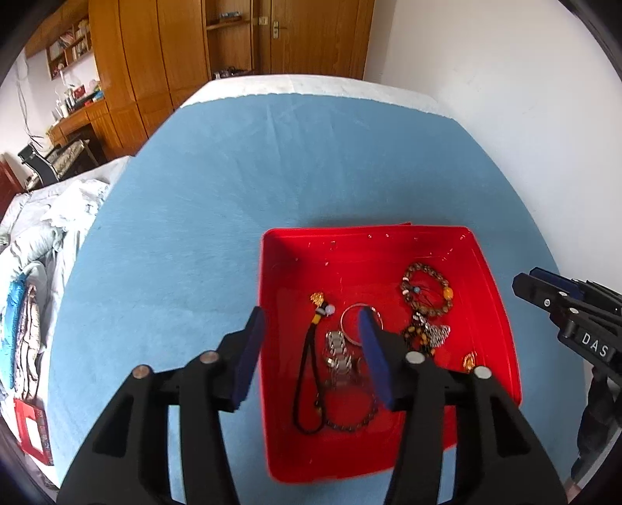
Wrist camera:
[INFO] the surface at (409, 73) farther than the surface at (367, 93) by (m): 0.260
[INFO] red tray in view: yes
